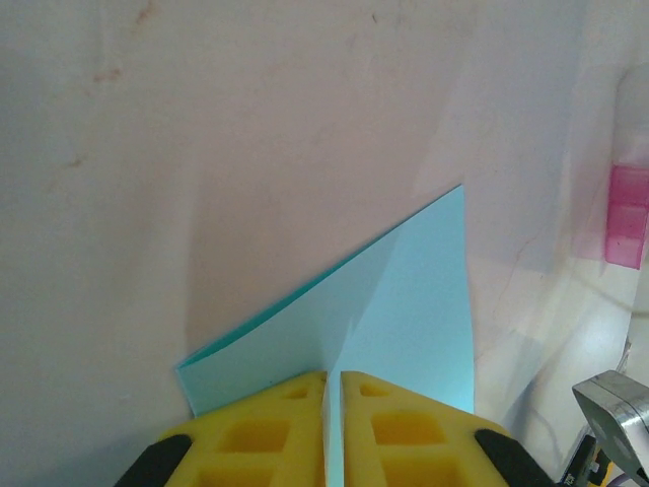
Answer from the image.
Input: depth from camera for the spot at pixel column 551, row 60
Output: Looks like 15.5 cm.
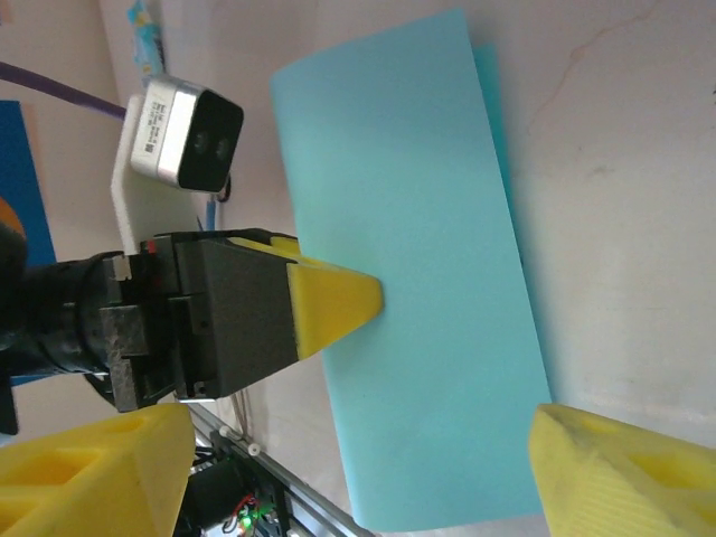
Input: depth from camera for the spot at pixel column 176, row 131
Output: Looks like 17.5 cm.
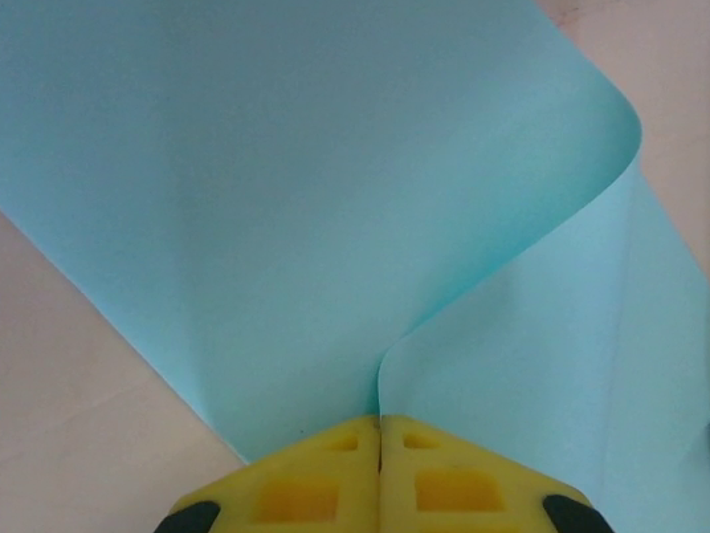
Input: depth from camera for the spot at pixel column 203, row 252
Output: Looks like 8.7 cm.
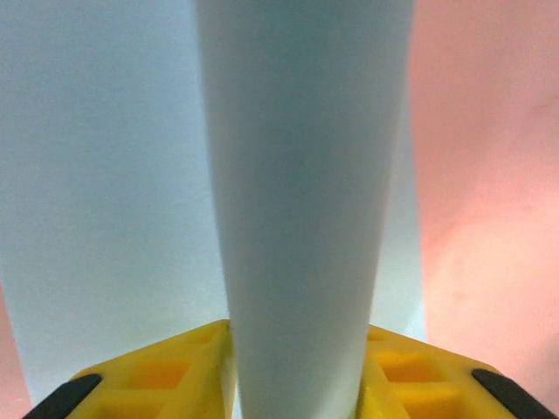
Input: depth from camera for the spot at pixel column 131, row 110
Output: Looks like 7.6 cm.
